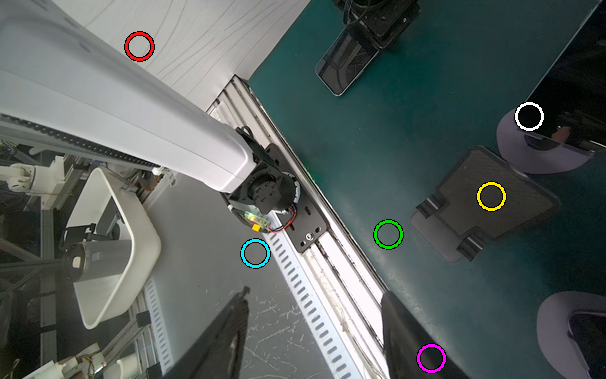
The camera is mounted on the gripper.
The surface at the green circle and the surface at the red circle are 525 mm apart.
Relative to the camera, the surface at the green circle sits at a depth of 305 mm.
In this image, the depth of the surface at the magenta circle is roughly 60 mm.
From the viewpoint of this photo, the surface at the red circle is 383 mm away.
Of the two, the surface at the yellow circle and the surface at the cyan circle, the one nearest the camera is the surface at the yellow circle.
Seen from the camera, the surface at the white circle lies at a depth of 202 mm.
